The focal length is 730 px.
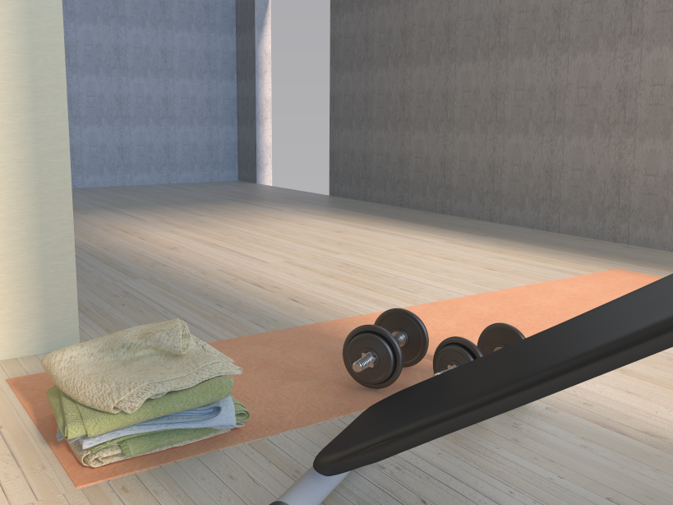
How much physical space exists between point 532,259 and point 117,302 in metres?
2.11

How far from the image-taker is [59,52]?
2.14 m

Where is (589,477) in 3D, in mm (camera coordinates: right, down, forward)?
(519, 460, 1503)

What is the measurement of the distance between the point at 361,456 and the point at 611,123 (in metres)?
3.59

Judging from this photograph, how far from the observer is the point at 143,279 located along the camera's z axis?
10.8 ft

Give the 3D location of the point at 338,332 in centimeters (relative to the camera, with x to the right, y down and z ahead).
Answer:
(1, 27, 248)

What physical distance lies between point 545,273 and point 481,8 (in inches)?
93.5

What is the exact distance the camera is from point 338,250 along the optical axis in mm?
4020

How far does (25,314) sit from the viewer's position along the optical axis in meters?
2.21

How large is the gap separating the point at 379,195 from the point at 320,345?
395 cm

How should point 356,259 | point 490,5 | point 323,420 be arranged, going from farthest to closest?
point 490,5 > point 356,259 > point 323,420

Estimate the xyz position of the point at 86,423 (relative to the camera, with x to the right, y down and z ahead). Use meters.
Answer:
(-0.50, 0.34, 1.48)

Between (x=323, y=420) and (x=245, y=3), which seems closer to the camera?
(x=323, y=420)

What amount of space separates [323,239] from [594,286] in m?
1.70

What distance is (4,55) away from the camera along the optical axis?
2.06m

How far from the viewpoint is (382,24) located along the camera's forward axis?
5.93m

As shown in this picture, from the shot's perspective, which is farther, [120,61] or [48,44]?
[120,61]

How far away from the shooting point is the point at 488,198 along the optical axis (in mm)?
5152

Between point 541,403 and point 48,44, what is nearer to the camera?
point 541,403

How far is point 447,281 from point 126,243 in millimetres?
1953

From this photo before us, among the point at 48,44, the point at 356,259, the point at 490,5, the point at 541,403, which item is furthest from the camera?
the point at 490,5

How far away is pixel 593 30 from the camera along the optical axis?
14.1 ft

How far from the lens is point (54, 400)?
1.65 metres
